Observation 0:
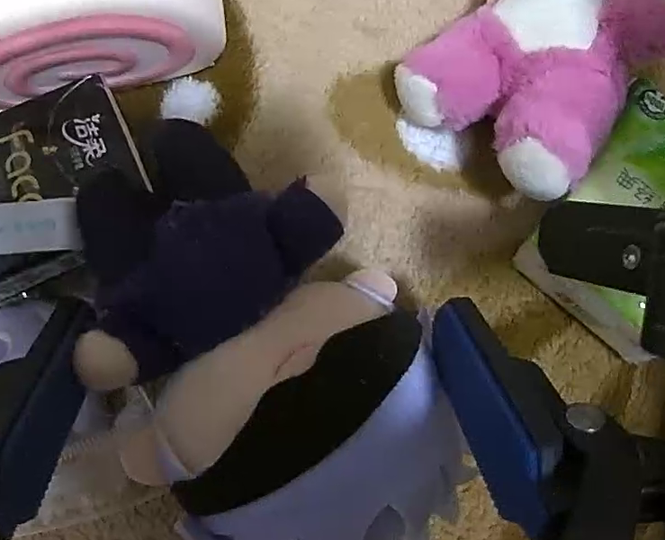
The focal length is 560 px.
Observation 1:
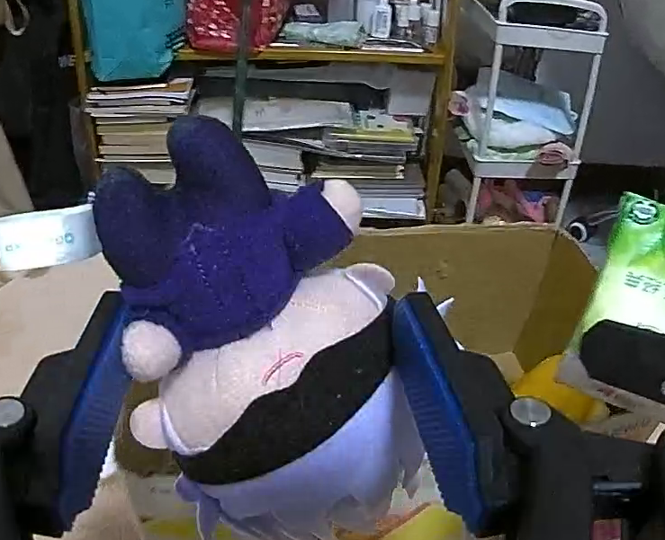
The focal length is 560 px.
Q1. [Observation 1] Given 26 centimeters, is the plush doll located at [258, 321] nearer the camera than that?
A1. yes

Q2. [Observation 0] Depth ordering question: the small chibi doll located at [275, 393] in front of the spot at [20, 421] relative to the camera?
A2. no

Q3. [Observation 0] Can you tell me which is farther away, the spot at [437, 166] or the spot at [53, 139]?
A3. the spot at [437, 166]

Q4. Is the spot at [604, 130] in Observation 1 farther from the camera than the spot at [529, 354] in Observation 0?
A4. yes

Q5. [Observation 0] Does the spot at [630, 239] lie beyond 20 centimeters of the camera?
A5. no

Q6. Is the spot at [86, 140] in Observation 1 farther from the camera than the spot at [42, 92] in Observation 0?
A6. yes

